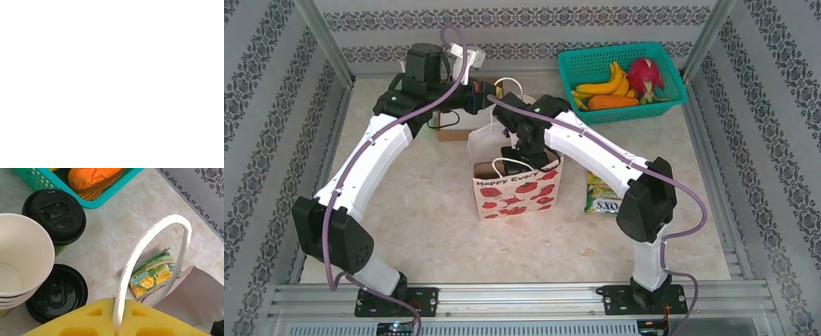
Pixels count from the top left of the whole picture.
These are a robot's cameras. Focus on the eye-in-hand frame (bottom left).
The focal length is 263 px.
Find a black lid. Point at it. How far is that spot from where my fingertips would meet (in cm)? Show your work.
Where the fingertips would meet: pixel (117, 313), depth ≈ 9.4 cm
Black lid: pixel (58, 290), depth ≈ 39.7 cm
Forward = object depth - fingertip depth = 39.7 - 9.4 = 30.3 cm
Right of the fingertips ≈ -8.7 cm
Down from the fingertips ≈ 7.6 cm
Straight-line distance = sqrt(forward^2 + right^2 + down^2) = sqrt(30.3^2 + (-8.7)^2 + 7.6^2) = 32.4 cm
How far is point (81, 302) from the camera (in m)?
0.393
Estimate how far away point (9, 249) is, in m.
0.322
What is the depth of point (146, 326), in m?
0.072
